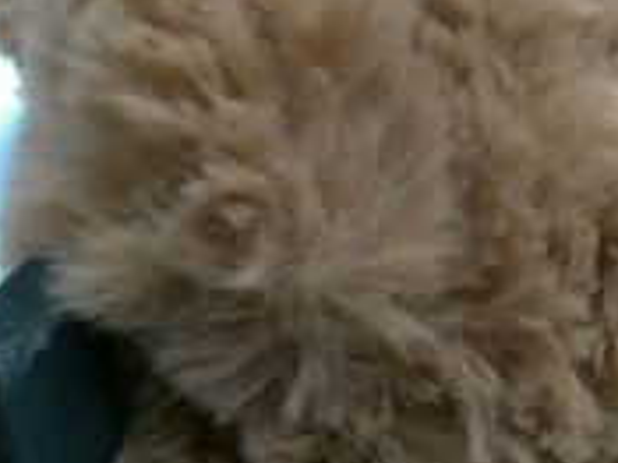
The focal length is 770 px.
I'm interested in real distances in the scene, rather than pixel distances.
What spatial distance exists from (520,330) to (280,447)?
0.027m

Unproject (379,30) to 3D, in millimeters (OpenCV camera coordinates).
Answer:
(7, -19, 72)

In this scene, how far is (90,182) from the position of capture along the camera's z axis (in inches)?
3.04

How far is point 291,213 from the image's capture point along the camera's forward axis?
0.233ft

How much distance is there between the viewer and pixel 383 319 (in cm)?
7.2

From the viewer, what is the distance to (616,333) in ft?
0.256

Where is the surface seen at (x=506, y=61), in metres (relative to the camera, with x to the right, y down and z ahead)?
(0.020, -0.017, 0.075)

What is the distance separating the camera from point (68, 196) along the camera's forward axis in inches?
3.10

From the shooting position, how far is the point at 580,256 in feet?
0.249

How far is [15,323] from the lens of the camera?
75mm

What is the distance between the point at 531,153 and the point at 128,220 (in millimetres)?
40

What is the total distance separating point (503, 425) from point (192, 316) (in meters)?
0.033

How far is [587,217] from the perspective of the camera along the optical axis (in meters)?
0.076

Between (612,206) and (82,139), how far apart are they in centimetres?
5.4

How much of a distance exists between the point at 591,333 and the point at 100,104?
54mm

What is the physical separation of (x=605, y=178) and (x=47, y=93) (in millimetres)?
57

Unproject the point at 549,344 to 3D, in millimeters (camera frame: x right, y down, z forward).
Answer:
(24, 11, 75)

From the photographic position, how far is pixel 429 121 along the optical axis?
0.241ft
